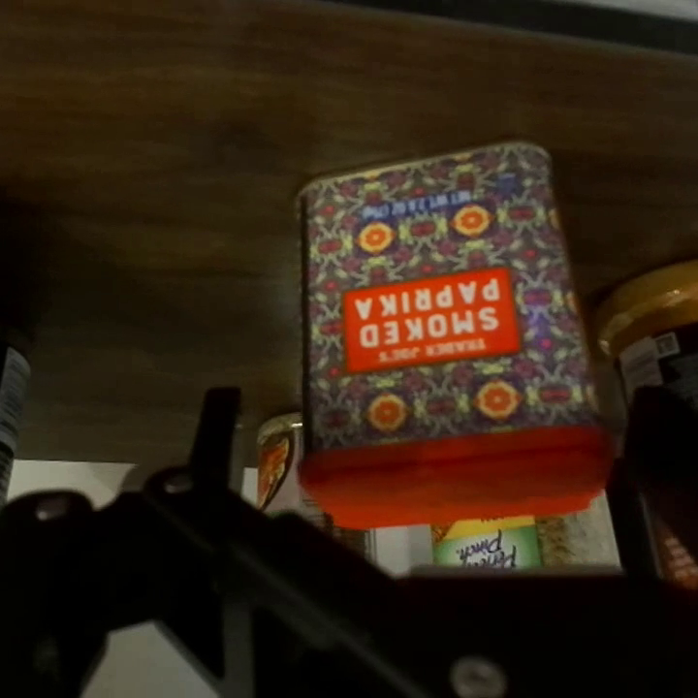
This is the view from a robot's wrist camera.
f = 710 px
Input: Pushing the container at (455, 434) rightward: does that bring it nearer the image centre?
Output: no
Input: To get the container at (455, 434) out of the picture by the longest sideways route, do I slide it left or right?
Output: left
